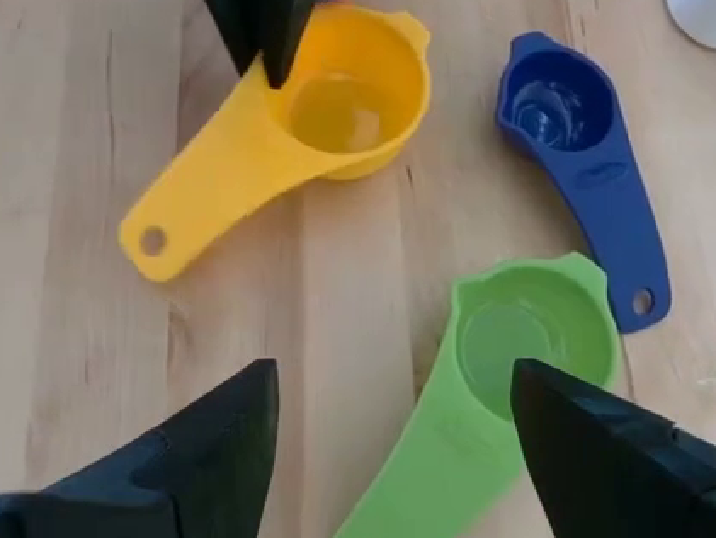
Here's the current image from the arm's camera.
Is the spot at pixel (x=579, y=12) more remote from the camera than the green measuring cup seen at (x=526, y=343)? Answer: yes
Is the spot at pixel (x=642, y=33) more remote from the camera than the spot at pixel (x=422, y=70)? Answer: yes
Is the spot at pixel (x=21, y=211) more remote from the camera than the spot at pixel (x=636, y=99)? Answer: no
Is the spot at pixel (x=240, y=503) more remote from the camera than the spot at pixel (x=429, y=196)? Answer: no
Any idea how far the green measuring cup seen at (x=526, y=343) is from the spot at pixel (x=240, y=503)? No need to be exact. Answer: 16cm
